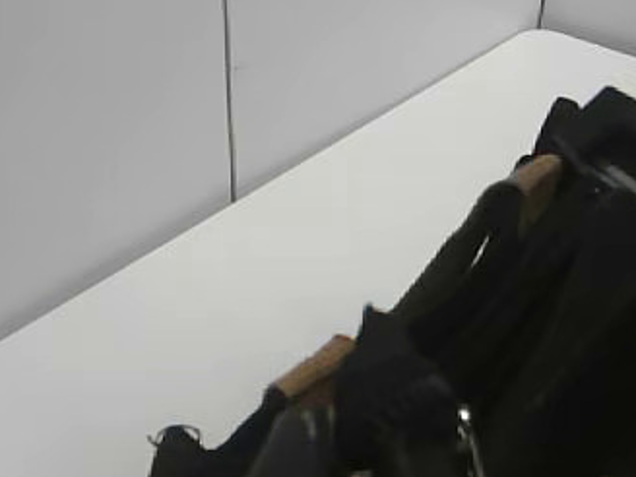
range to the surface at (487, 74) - 30 inches
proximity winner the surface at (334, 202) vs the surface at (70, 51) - the surface at (70, 51)
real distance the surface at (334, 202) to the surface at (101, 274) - 6 inches
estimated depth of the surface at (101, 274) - 23 inches
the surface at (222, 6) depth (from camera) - 22 inches
